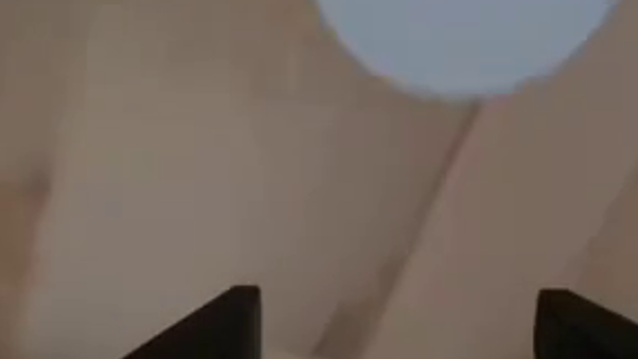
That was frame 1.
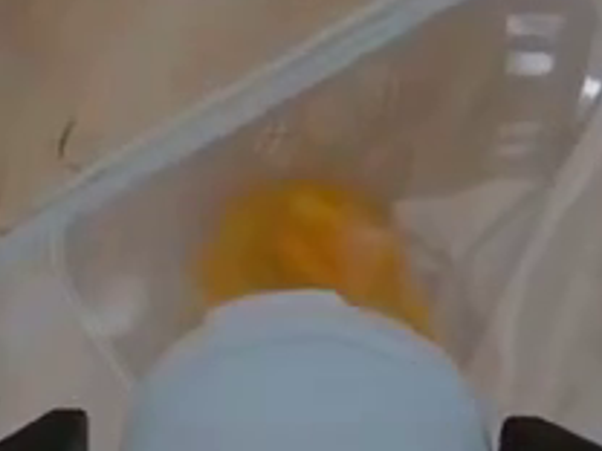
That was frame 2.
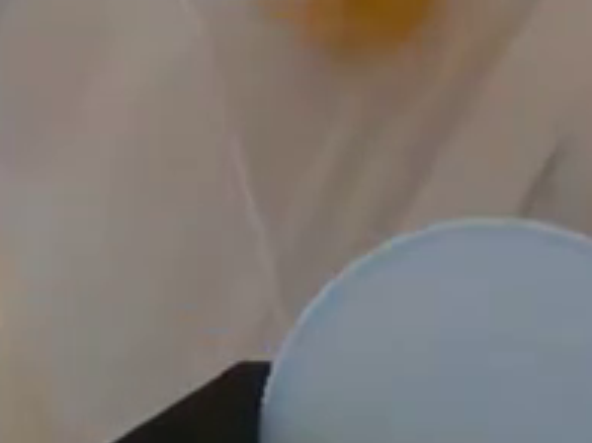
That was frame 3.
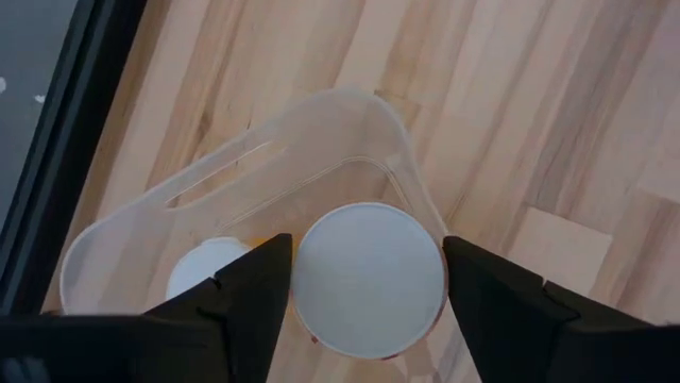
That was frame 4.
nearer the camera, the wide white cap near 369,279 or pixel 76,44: The wide white cap near 369,279
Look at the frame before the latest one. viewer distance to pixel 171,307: 23.1 cm
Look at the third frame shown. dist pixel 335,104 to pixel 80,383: 8.9 cm
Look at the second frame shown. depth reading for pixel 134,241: 16.4 cm
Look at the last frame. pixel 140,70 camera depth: 20.4 cm
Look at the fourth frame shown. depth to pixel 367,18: 18.4 cm
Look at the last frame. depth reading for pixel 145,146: 20.3 cm
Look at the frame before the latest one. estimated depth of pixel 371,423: 8.8 cm
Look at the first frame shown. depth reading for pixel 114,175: 17.4 cm
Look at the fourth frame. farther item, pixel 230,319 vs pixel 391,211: Pixel 391,211
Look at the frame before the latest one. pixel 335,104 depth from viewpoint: 22.0 cm
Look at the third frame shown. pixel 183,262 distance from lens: 23.0 cm
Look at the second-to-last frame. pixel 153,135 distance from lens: 23.3 cm
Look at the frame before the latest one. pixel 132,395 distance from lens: 23.3 cm
